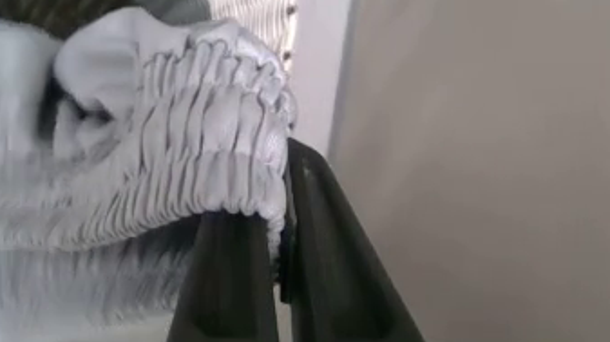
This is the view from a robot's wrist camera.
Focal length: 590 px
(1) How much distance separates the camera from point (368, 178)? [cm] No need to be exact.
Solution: 118 cm from the camera.
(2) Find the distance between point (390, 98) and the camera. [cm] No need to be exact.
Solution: About 121 cm from the camera.
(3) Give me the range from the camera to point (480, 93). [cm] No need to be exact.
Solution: About 108 cm.
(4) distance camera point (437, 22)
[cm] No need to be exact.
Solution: Roughly 120 cm.
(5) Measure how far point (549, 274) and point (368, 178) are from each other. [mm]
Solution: I get 381 mm.
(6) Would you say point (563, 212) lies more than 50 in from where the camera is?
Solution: No.
